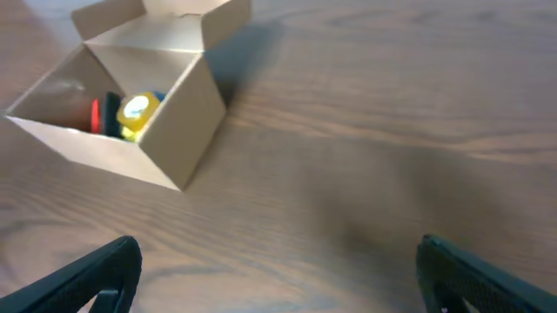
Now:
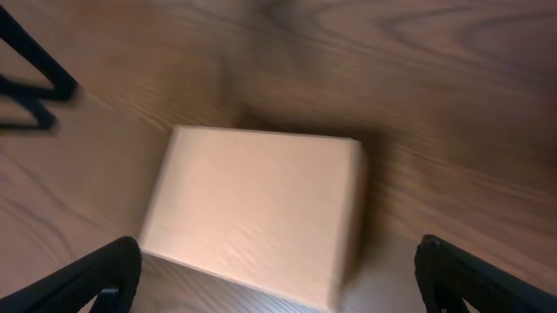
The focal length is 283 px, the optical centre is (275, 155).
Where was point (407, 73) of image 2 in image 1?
[244, 40]
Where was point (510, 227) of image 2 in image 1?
[304, 105]
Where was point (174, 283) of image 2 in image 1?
[25, 208]
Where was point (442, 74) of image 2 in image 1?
[265, 38]
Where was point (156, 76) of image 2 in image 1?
[41, 62]
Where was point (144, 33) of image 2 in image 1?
[35, 36]
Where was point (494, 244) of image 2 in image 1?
[295, 116]
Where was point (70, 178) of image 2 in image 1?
out of view
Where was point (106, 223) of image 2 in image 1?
out of view
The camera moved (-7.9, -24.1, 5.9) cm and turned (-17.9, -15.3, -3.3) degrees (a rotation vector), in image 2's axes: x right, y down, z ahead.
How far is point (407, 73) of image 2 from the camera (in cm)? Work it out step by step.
Same point in image 1: (244, 40)
Lens distortion: small
With the camera's turn undone = (244, 40) rotated by (17.9, 15.3, 3.3) degrees = (333, -85)
Disparity in y = -85 - 73 = -158 px
Pixels from centre = -85 - 155 = -240 px
Depth = (focal length · move down - pixels from centre · move ahead) / disparity = (283 · (-24.1) - (-240) · 5.9) / (-158) = (-6820.3 - (-1416)) / (-158) = -5404.3 / (-158) = 34.2 cm
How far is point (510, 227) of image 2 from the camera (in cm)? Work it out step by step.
Same point in image 1: (304, 105)
Lens distortion: small
With the camera's turn undone = (304, 105) rotated by (17.9, 15.3, 3.3) degrees = (400, 1)
Disparity in y = 1 - 227 = -226 px
Pixels from centre = 1 - 155 = -154 px
Depth = (focal length · move down - pixels from centre · move ahead) / disparity = (283 · (-24.1) - (-154) · 5.9) / (-226) = (-6820.3 - (-908.6)) / (-226) = -5911.7 / (-226) = 26.2 cm
